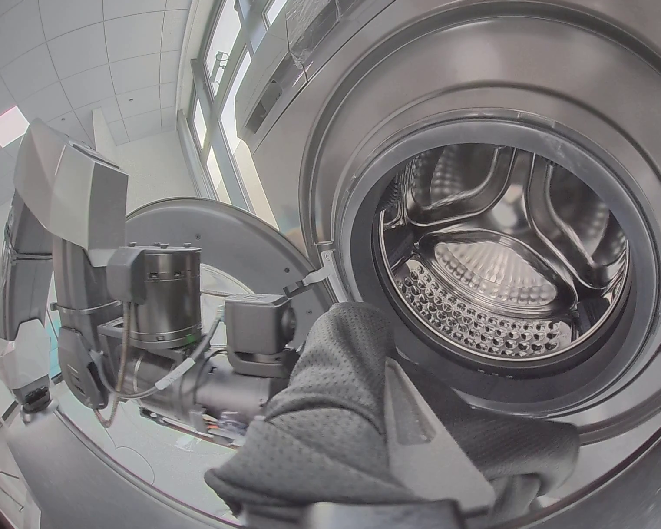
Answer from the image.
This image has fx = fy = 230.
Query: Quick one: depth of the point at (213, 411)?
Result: It's roughly 0.114 metres from the lens.
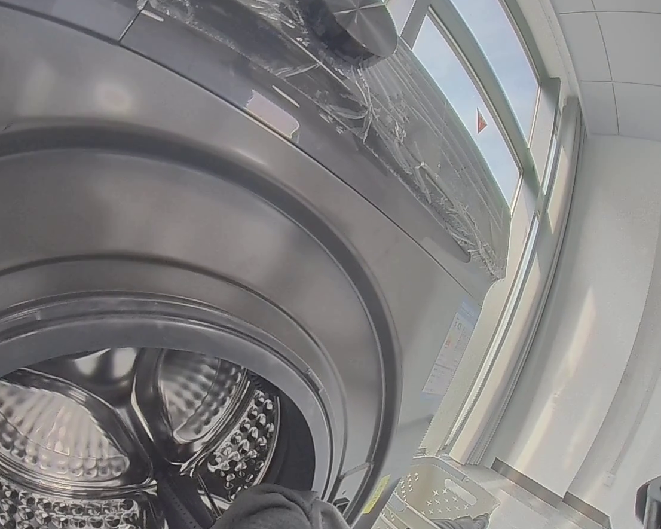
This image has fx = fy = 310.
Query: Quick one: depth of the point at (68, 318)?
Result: It's roughly 0.098 metres from the lens.
